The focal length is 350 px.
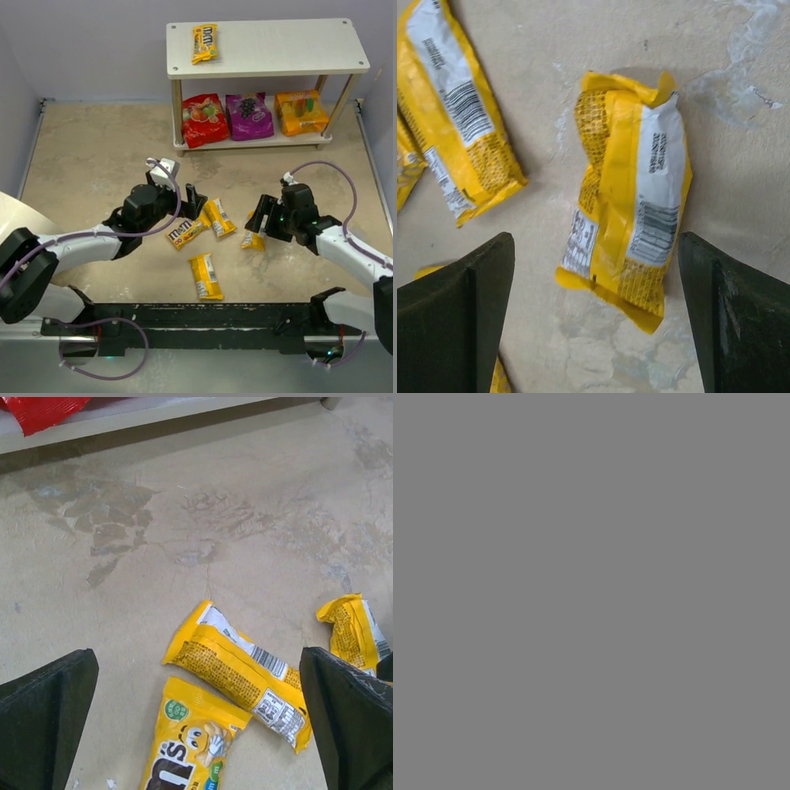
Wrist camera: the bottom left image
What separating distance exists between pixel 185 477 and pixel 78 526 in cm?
12.1

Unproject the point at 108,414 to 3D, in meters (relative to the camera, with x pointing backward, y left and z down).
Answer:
(-0.273, 0.067, -0.137)

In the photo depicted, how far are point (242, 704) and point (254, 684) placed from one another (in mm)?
17

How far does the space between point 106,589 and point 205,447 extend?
0.205 m

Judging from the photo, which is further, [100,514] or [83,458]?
[83,458]

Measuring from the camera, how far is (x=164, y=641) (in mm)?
276

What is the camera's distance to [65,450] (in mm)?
330

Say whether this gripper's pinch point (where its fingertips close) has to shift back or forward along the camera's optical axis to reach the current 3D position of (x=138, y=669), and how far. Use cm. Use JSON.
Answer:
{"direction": "forward", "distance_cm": 11.3}

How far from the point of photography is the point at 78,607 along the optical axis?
0.269 m

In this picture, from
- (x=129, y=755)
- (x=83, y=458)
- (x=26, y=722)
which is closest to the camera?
(x=26, y=722)

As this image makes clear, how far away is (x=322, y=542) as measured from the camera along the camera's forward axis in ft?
1.221

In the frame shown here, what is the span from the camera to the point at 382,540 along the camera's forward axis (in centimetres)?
40.3

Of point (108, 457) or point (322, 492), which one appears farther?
point (322, 492)

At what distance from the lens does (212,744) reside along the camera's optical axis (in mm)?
231

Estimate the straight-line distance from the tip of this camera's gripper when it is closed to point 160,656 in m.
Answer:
0.127

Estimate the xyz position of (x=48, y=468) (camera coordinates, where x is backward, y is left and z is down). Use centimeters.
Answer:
(-31.7, 12.9, -11.0)

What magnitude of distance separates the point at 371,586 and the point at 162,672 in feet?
0.798

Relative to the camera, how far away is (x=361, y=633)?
299 mm

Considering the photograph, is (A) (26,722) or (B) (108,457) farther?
(B) (108,457)

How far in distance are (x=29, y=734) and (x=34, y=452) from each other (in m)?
0.292

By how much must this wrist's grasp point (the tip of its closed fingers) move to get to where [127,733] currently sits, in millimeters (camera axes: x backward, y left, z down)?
(-92, 48, 69)

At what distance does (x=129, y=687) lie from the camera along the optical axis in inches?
9.99

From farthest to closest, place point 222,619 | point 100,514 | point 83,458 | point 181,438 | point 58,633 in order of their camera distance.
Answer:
1. point 181,438
2. point 83,458
3. point 100,514
4. point 222,619
5. point 58,633

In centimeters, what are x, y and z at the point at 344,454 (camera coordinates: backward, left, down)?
(-45.6, -19.8, -18.4)

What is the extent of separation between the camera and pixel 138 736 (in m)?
0.241

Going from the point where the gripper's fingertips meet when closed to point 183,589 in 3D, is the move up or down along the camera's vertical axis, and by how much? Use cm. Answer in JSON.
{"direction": "up", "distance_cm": 3.0}

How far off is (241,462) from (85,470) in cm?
16.9
